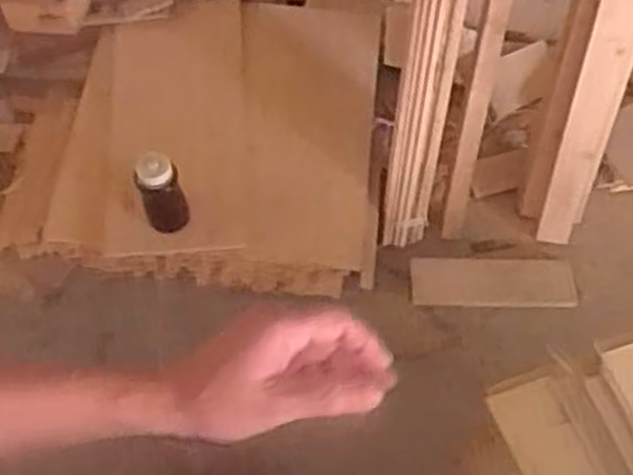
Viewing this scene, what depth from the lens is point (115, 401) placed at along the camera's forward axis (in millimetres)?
497

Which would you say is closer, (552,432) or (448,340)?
(552,432)

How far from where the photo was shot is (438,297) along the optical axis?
65.34 inches

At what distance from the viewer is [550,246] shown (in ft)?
5.664

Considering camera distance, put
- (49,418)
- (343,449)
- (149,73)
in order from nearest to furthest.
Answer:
(49,418), (343,449), (149,73)

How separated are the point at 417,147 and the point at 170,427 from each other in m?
1.229

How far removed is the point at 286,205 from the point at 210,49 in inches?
17.70

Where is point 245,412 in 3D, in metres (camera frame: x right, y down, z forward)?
(-0.042, 0.103, 0.506)

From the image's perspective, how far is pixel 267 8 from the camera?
1976 mm

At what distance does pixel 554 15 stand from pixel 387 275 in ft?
2.683

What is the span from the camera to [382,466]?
5.013ft

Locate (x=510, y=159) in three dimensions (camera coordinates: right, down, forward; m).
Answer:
(0.420, -0.168, 1.846)

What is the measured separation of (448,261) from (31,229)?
2.731ft

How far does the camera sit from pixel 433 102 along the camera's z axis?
1603 millimetres

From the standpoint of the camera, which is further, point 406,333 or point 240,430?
point 406,333

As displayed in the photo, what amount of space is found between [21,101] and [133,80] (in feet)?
0.826

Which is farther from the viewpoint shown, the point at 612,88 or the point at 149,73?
the point at 149,73

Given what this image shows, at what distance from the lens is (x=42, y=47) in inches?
77.60

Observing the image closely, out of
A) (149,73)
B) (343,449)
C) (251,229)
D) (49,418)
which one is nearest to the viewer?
(49,418)

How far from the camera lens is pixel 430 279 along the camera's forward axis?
1.687 m

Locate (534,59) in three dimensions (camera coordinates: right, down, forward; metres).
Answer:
(0.521, -0.427, 2.038)

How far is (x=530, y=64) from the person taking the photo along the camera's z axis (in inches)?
80.31

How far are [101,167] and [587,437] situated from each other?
143.6 centimetres
